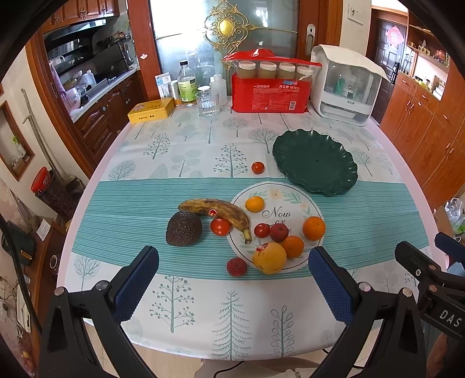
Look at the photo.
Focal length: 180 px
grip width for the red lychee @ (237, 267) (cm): 3.4
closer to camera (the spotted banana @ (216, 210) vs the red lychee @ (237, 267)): red lychee
